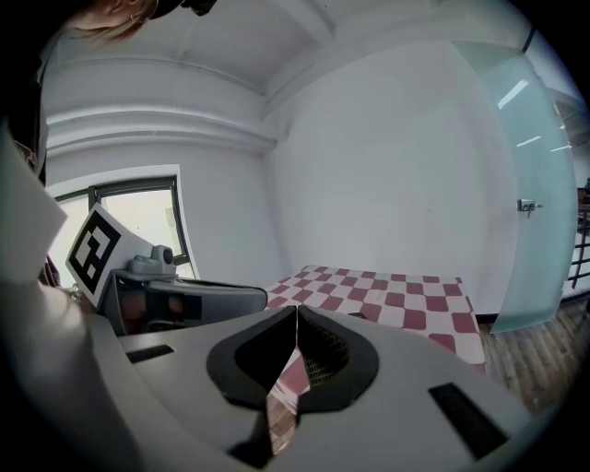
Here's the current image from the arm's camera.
Looking at this photo, what's the depth of the point at x=410, y=239? Answer in meters. Reply in plain English.
The range from the camera to the point at x=410, y=239 is 0.90 m.
How far off is the point at x=351, y=118 from whoever took this picture? Answer in meters. Reply in plain English.
Along the camera's viewing axis, the point at x=351, y=118 is 0.94 m out.
Give me the range from the camera to the point at x=281, y=167. Answer in meters. Reply in plain English.
The distance between the lens and the point at x=281, y=167 is 1.55 m.
What distance is the point at x=293, y=129 from the camera at? Answer in meters. Reply in plain English.
From the lens, the point at x=293, y=129 is about 1.32 m away.
Range to the point at x=184, y=274? Answer in meters. Reply in plain English.
The camera is separated from the point at x=184, y=274 by 1.27 m.
Where along the depth axis is the point at x=320, y=230, counting from the camera? Answer in meters. Reply in plain English.
The range from the camera to the point at x=320, y=230 is 1.41 m.
